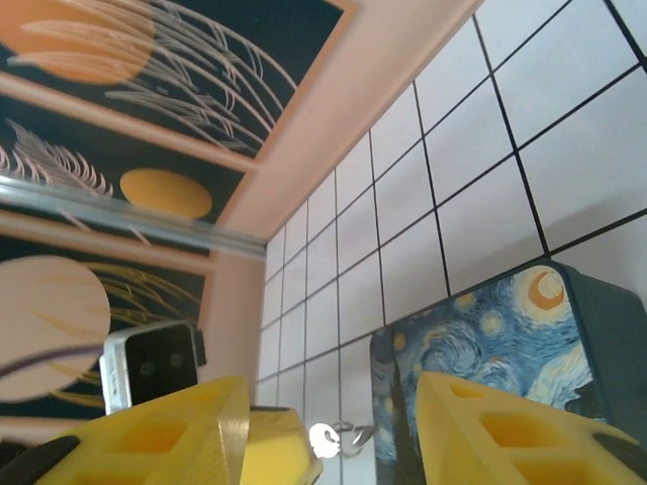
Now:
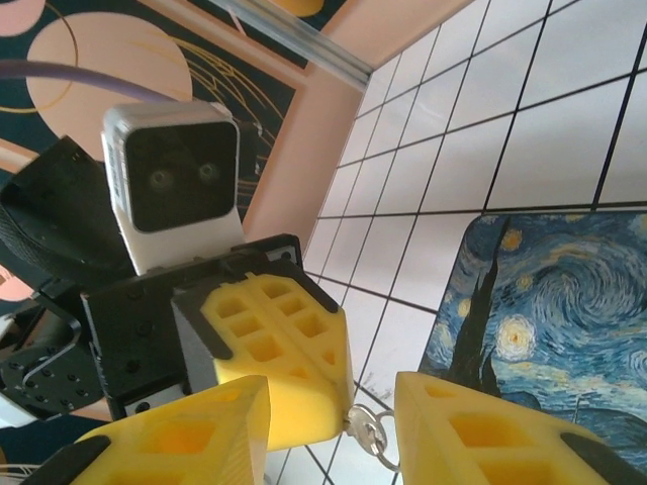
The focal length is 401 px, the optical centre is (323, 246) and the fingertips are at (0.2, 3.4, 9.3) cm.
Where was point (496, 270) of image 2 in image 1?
[398, 367]
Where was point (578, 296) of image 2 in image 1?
[448, 363]
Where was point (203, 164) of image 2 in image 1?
[172, 354]
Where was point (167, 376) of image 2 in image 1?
out of view
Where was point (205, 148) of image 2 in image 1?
[171, 343]
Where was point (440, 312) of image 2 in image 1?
[375, 418]
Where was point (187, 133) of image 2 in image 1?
[159, 335]
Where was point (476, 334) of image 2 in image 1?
[403, 422]
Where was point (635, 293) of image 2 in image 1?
[473, 348]
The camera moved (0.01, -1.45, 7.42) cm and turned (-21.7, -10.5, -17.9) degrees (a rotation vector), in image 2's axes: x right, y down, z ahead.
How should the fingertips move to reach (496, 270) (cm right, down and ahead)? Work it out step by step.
Match in image 1: (398, 367)
Lens distortion: small
Without the rotation = (398, 367) rotated by (21.7, 10.5, 17.9) degrees = (453, 244)
Shift in x = 453 - 496 = -43 px
Pixels from centre = 453 - 323 = 130 px
Depth = (focal length × move right - pixels from centre × move ahead) / shift = (401 × 0.01 - 130 × 7.42) / (-43) = (4.01 - 964.6) / (-43) = -960.59 / (-43) = 22.3 cm
Right of the camera = (x - centre x) × depth / focal length = (496 - 323) × 22.3 / 401 = 9.6 cm
Down from the camera = (y - centre y) × depth / focal length = (270 - 246) × 22.3 / 401 = 1.3 cm
From the fingertips = (right, down, depth) - fingertips = (9.6, 1.3, 22.3) - (0.2, 3.4, 9.3) = (9.4, -2.1, 13.0) cm
Would the fingertips close on that exact spot? no
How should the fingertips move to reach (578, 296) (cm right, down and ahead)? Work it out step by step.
Match in image 1: (448, 363)
Lens distortion: small
Without the rotation = (448, 363) rotated by (21.7, 10.5, 17.9) degrees = (504, 257)
Shift in x = 504 - 578 = -74 px
Pixels from centre = 504 - 323 = 181 px
Depth = (focal length × move right - pixels from centre × move ahead) / shift = (401 × 0.01 - 181 × 7.42) / (-74) = (4.01 - 1343.02) / (-74) = -1339.01 / (-74) = 18.1 cm
Right of the camera ≈ 11.7 cm
Down from the camera ≈ 2.3 cm
From the fingertips = (right, down, depth) - fingertips = (11.7, 2.3, 18.1) - (0.2, 3.4, 9.3) = (11.5, -1.1, 8.8) cm
Would the fingertips close on that exact spot? no
